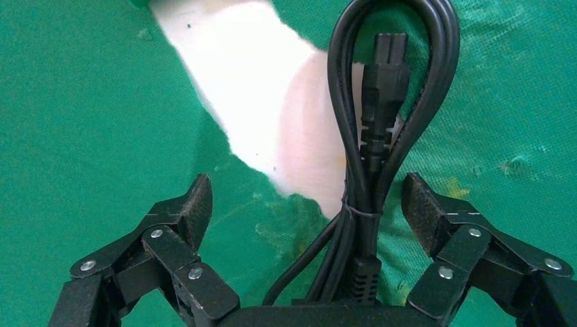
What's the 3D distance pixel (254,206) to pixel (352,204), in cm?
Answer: 6.9
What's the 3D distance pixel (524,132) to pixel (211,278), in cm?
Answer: 16.0
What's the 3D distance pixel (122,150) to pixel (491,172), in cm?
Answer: 22.6
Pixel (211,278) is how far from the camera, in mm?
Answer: 85
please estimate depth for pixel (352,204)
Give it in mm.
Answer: 154
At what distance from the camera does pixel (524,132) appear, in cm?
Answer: 14.6
